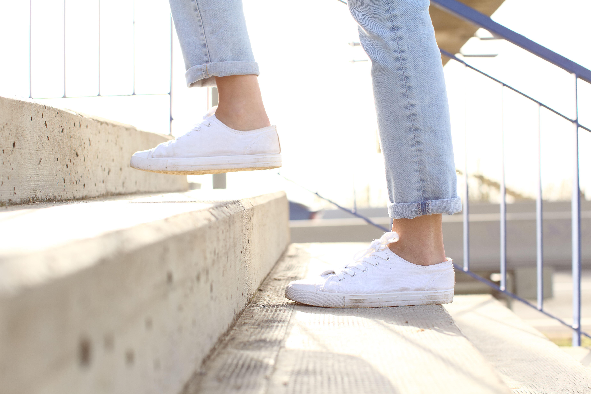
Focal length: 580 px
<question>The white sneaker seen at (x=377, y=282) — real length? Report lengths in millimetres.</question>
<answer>~262 millimeters</answer>
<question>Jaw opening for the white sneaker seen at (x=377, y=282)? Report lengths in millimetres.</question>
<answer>~101 millimeters</answer>
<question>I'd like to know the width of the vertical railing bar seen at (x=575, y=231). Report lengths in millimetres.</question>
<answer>~15 millimeters</answer>
